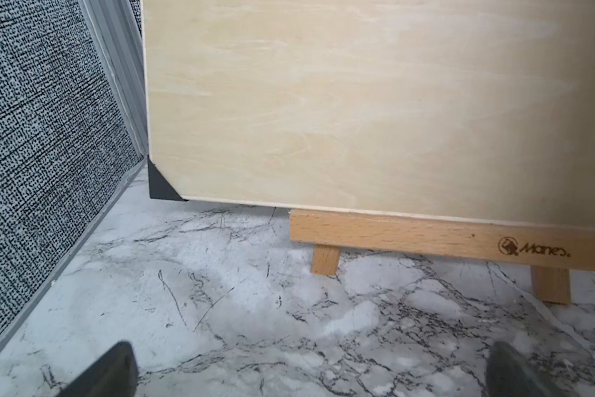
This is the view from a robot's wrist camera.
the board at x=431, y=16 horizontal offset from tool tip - Right 7.8 centimetres.
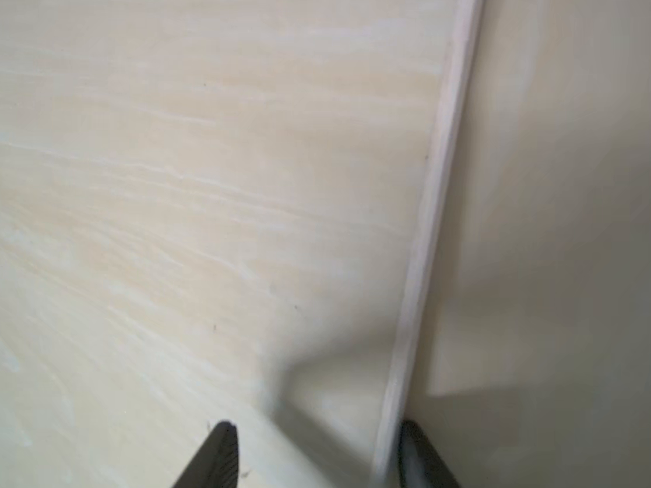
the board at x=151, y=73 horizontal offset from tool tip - Left 5.5 centimetres.
